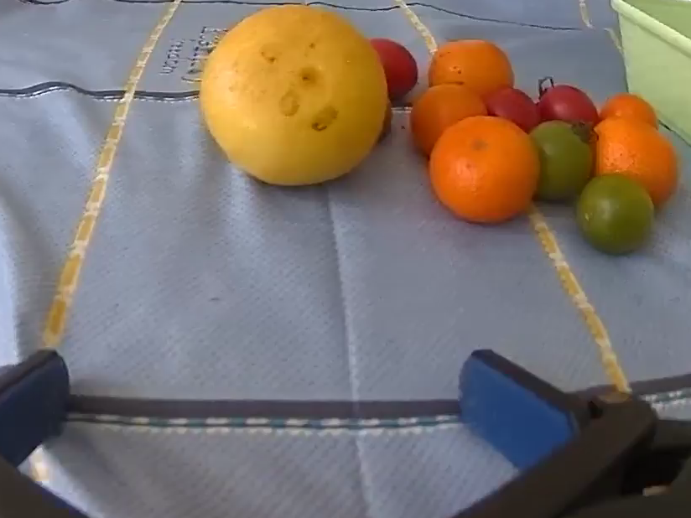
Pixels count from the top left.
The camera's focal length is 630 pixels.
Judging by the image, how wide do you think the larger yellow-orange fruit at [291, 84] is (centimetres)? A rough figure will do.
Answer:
It measures about 6 cm.
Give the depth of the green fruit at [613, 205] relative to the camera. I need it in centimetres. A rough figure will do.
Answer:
About 19 cm.
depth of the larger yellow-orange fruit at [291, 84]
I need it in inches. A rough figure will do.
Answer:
8 in from the camera.
